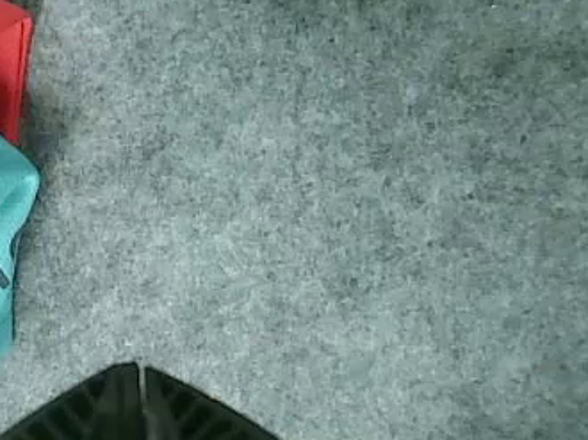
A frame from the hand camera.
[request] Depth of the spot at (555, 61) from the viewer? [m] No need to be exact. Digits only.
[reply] 0.22
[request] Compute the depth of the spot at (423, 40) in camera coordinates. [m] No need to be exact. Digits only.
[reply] 0.21
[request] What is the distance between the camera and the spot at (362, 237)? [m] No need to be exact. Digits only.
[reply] 0.22
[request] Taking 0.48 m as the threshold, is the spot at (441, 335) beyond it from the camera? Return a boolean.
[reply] false
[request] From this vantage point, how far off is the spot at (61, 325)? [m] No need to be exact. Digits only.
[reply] 0.22
